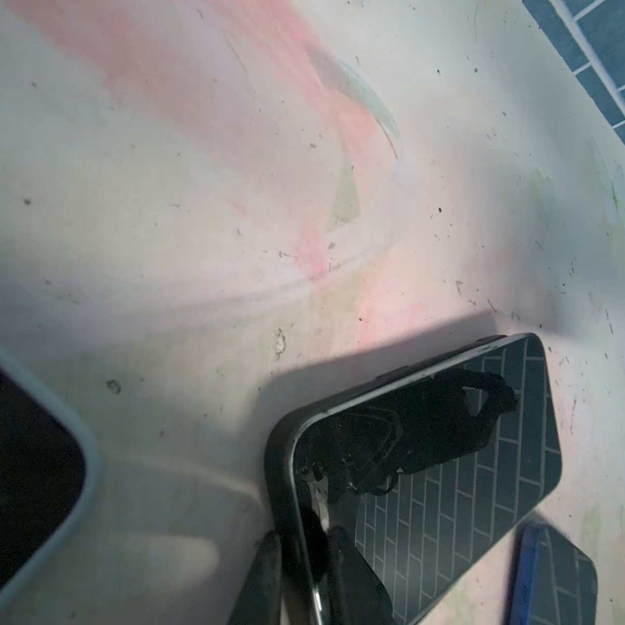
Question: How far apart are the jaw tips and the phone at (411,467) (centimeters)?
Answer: Approximately 4 cm

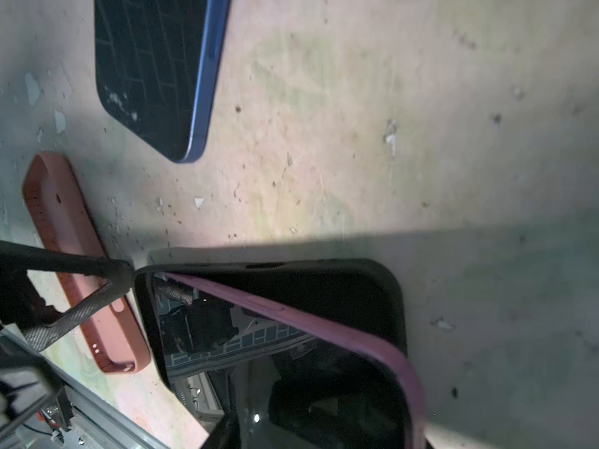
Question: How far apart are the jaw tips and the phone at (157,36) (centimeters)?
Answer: Approximately 15 cm

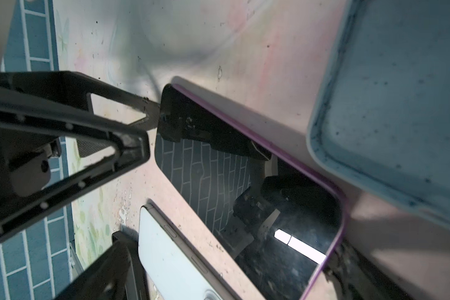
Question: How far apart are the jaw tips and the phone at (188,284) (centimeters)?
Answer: Approximately 11 cm

